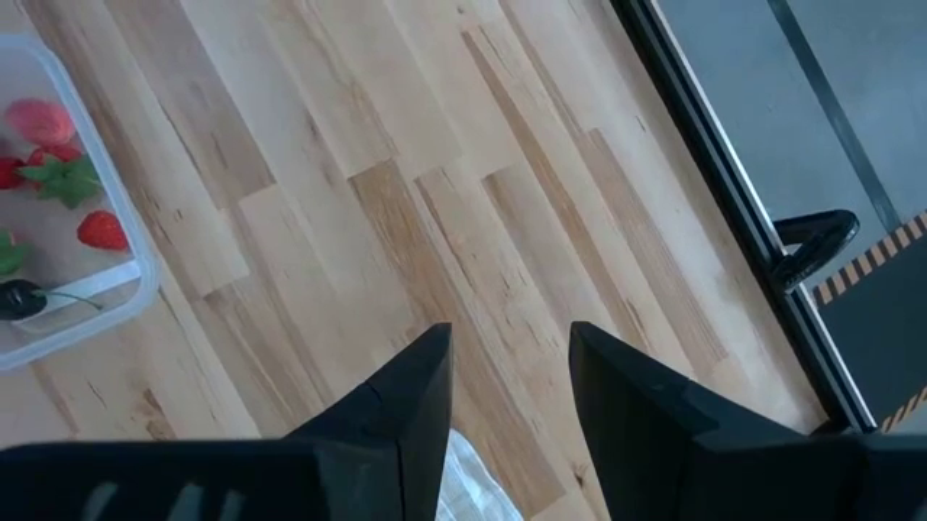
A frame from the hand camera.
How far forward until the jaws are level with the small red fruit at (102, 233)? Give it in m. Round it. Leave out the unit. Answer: 0.18
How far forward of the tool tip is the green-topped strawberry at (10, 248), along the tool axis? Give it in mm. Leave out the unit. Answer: 176
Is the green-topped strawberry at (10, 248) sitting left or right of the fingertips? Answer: left
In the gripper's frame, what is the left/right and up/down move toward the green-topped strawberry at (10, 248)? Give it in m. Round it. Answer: left: 0.29 / down: 0.04
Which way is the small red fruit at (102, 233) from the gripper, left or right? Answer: left
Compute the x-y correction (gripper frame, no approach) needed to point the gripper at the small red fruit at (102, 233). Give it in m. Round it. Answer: left: 0.24 / down: 0.03
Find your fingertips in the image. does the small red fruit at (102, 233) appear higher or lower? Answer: higher
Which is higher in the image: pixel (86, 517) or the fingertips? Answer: the fingertips
